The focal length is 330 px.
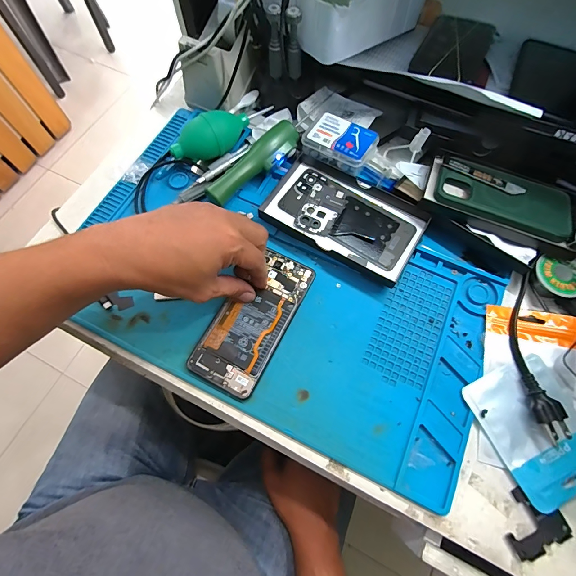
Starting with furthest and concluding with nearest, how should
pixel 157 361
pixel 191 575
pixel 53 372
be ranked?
pixel 53 372 > pixel 157 361 > pixel 191 575

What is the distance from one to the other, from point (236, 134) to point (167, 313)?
0.239 metres

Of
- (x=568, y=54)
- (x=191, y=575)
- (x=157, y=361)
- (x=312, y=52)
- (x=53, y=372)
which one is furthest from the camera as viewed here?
(x=53, y=372)

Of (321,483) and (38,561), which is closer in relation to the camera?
(38,561)

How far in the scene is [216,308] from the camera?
1.183 ft

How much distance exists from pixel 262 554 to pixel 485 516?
0.274 meters

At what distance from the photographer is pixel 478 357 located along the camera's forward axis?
0.346 meters

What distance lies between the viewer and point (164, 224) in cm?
27.2

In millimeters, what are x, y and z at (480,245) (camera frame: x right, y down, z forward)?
(227, -51, 389)

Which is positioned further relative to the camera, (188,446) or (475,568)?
(188,446)

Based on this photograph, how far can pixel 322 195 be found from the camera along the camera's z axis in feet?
1.325

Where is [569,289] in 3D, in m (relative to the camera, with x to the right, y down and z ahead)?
(0.299, 0.002, 0.352)

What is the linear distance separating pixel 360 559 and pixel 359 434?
865mm

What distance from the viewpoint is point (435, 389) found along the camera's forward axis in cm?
33.3

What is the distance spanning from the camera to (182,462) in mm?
511

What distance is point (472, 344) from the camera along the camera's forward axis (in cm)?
35.1

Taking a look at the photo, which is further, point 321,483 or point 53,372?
point 53,372

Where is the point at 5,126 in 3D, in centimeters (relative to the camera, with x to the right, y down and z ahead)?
(-104.6, -59.8, 122.0)

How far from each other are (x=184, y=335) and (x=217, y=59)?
12.85 inches

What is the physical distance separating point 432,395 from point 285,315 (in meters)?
0.169

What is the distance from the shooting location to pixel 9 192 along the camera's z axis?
1.340m

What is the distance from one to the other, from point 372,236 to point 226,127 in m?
0.222

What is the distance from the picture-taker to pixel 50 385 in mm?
1045
